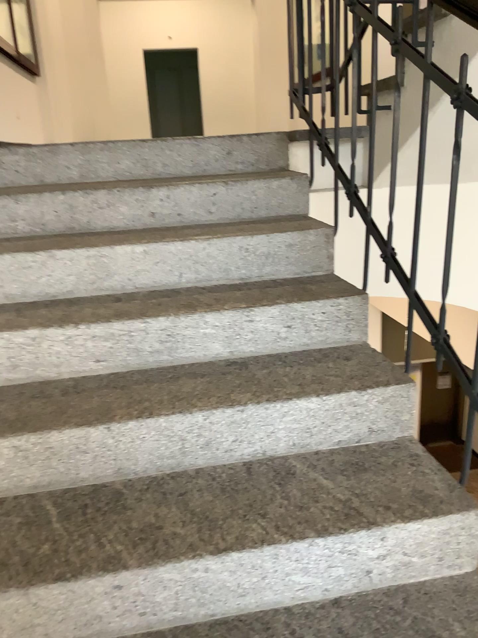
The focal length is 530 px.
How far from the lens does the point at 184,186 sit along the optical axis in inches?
79.7

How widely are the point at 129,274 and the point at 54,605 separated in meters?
1.01

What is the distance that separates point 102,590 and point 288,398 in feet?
1.91

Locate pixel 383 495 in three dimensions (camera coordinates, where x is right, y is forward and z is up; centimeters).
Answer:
(32, 115, -40)

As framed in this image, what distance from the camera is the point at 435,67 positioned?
129cm

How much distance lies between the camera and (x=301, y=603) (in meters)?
1.10

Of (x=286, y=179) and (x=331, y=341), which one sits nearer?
(x=331, y=341)

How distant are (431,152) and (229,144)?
33.6 inches

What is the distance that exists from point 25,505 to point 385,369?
96cm

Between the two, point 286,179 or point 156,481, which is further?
point 286,179

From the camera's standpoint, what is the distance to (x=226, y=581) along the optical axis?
3.46 feet

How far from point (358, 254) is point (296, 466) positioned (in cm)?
139

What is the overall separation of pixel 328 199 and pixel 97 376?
1.30 meters

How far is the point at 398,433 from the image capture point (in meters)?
1.37

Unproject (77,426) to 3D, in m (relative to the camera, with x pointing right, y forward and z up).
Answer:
(-0.37, 1.23, -0.26)

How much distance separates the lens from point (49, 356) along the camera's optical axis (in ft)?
4.84

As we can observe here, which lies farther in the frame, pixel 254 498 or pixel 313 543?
pixel 254 498

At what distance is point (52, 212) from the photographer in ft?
6.29

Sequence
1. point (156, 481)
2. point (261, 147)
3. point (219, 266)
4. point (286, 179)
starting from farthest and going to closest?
point (261, 147)
point (286, 179)
point (219, 266)
point (156, 481)

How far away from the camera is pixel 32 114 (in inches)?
190

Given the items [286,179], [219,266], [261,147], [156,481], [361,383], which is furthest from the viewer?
[261,147]

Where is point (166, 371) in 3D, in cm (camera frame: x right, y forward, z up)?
(-20, 149, -17)

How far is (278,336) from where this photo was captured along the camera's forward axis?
157 centimetres
